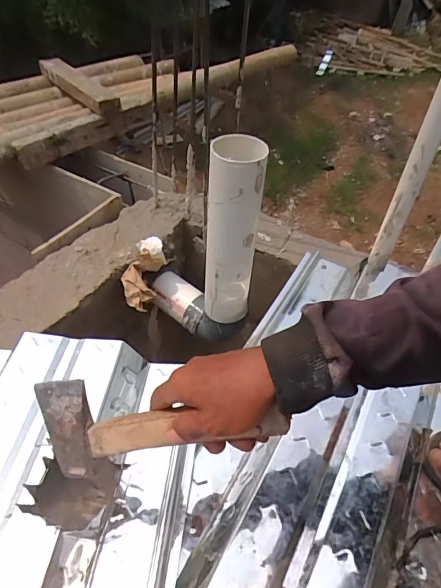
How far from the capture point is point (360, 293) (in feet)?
2.38

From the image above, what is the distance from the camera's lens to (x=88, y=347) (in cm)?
56.4

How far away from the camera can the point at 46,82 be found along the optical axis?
1117 mm

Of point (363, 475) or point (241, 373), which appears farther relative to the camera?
point (363, 475)

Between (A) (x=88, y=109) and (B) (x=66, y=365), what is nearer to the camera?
(B) (x=66, y=365)

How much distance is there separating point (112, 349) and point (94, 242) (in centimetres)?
31.4

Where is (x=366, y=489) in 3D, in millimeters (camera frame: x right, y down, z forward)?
(168, 223, 470)

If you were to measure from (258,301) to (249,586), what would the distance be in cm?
54.9

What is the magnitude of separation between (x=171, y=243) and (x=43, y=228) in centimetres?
52.1

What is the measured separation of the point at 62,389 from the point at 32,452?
0.14m

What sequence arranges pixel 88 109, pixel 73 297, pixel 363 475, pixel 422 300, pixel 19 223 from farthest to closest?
pixel 19 223
pixel 88 109
pixel 73 297
pixel 363 475
pixel 422 300

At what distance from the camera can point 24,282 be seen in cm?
71.6

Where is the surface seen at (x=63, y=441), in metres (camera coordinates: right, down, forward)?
(-0.147, 0.139, 0.397)

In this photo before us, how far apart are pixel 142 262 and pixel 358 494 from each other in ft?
1.66

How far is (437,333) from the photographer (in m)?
0.29

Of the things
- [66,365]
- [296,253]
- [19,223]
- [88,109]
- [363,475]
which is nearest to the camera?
[363,475]

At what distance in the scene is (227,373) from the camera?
0.32 meters

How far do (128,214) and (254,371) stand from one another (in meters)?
0.63

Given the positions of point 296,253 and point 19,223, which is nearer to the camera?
point 296,253

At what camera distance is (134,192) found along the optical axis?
1003mm

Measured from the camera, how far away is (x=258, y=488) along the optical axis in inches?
18.16

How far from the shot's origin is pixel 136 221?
84.5 cm

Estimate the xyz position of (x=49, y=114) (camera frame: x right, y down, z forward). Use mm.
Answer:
(-413, -435, 1000)
